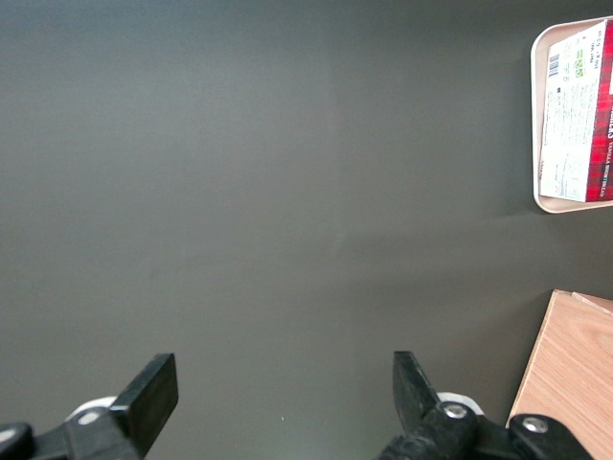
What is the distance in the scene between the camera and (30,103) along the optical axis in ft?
1.74

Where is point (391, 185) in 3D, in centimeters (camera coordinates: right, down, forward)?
(12.1, -7.3, 55.0)

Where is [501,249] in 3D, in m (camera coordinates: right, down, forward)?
(0.295, 0.022, 0.567)

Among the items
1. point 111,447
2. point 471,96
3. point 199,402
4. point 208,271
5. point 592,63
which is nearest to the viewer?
point 111,447

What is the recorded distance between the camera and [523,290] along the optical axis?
1.909 feet

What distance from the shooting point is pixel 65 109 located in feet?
1.75

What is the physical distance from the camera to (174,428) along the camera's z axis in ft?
2.13

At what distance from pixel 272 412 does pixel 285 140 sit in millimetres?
456

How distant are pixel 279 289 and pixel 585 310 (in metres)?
0.44

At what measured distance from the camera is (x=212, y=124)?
0.53 m

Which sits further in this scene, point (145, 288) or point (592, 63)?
point (145, 288)

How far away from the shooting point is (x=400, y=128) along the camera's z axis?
0.53 meters

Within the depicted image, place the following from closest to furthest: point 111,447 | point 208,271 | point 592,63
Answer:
point 111,447 → point 592,63 → point 208,271

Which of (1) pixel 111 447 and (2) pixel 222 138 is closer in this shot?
(1) pixel 111 447

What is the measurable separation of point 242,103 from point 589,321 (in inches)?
22.56

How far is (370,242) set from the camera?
56.9 cm

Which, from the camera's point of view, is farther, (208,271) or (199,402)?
(199,402)

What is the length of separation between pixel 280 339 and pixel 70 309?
0.34 metres

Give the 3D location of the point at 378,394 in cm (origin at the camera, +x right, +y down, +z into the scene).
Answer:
(11.9, 27.1, 63.1)

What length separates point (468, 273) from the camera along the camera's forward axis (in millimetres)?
577

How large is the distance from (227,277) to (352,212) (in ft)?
0.72

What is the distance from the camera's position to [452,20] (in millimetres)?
503

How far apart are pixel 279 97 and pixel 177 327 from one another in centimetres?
39.3
